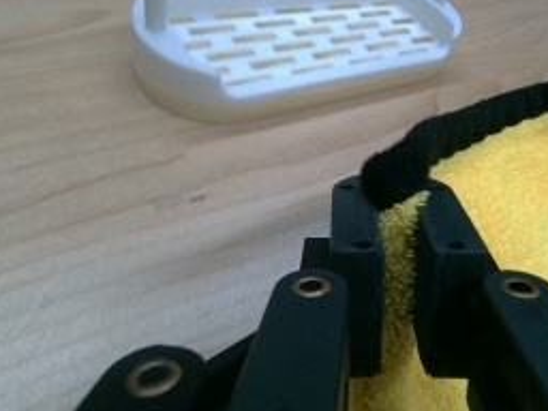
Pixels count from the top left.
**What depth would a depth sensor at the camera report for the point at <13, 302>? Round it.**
About 5 in

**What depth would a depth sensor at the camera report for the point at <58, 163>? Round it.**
About 7 in

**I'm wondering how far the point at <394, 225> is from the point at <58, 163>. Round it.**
About 5 in

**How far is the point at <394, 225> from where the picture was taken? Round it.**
About 4 in

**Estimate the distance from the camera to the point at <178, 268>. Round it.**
About 6 in

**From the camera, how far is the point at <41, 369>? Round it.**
About 5 in

